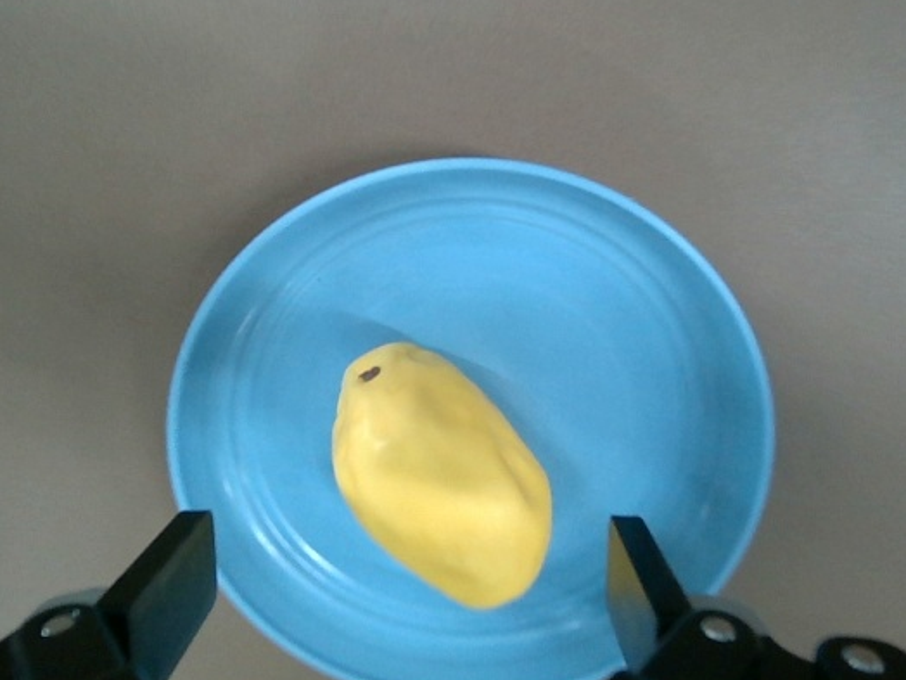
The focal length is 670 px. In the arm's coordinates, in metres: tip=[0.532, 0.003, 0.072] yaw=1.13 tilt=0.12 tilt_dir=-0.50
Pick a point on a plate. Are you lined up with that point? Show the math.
Plate: at (600, 331)
Where the gripper would land: (420, 491)
Offset right in the picture ≈ 0.058 m
Offset up in the picture ≈ 0.030 m
Picture right, in the arm's axes = (cos(yaw), sin(yaw)) = (cos(1.13), sin(1.13)) = (0.427, 0.904)
Picture up, in the arm's axes = (-sin(yaw), cos(yaw)) = (-0.904, 0.427)
Move = offset right × picture right + offset up × picture up = 0.058 × (0.427, 0.904) + 0.030 × (-0.904, 0.427) = (-0.002, 0.065) m
New position = tip + move = (0.532, 0.003) + (-0.002, 0.065) = (0.530, 0.068) m
Length of the move = √((-0.002)² + 0.065²) = 0.065 m
Lined up (within 0.02 m)? 0.065 ≥ 0.02, so no
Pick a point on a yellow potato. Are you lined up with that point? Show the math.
Yellow potato: at (440, 478)
Where the gripper would land: (420, 491)
Offset right in the picture ≈ 0.005 m
Offset up in the picture ≈ 0.003 m
Picture right, in the arm's axes = (cos(yaw), sin(yaw)) = (cos(1.13), sin(1.13)) = (0.427, 0.904)
Picture up, in the arm's axes = (-sin(yaw), cos(yaw)) = (-0.904, 0.427)
Move = offset right × picture right + offset up × picture up = 0.005 × (0.427, 0.904) + 0.003 × (-0.904, 0.427) = (-0.001, 0.006) m
New position = tip + move = (0.532, 0.003) + (-0.001, 0.006) = (0.531, 0.009) m
Length of the move = √((-0.001)² + 0.006²) = 0.006 m
Lined up (within 0.02 m)? 0.006 < 0.02, so yes
